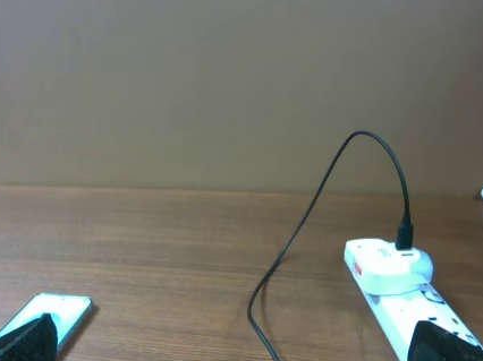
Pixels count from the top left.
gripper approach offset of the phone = 8.6 inches.
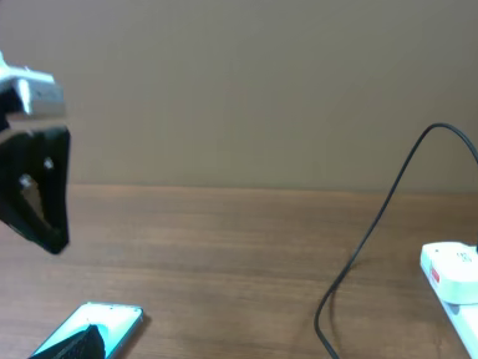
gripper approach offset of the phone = 8.6 inches.
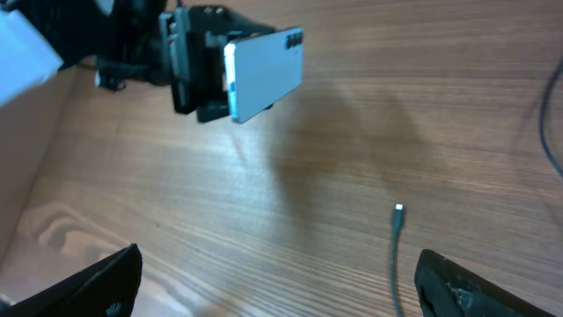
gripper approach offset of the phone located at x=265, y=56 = 8.2 inches.
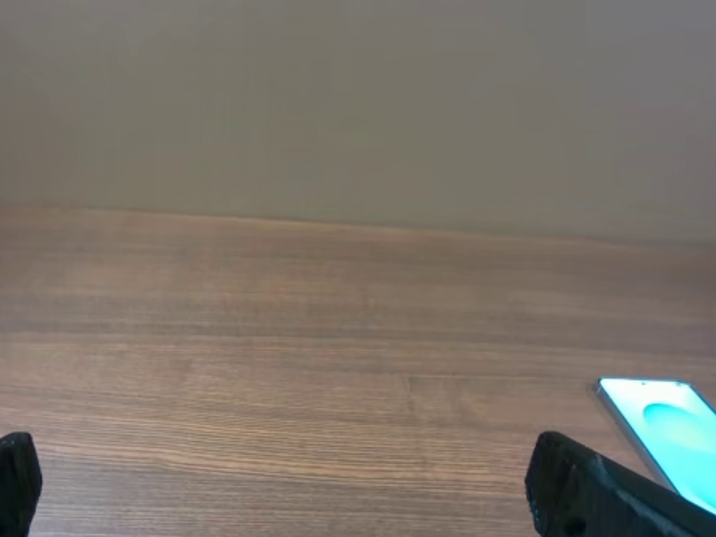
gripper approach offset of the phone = 6.1 inches.
